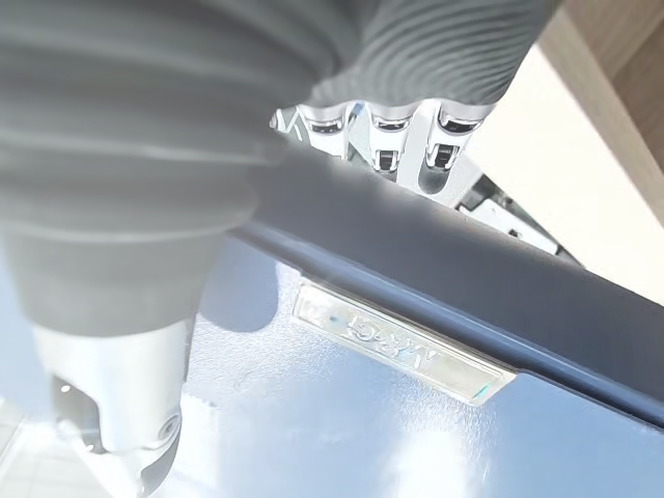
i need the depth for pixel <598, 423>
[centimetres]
9.7 cm
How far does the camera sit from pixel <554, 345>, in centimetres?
9.2 cm
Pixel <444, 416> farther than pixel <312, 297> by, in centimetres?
2.0 cm
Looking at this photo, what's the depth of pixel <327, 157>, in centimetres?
10.5 cm
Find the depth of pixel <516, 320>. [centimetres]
9.2 cm
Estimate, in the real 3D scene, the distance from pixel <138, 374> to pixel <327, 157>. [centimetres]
8.1 cm
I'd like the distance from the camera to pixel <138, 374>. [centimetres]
7.6 cm
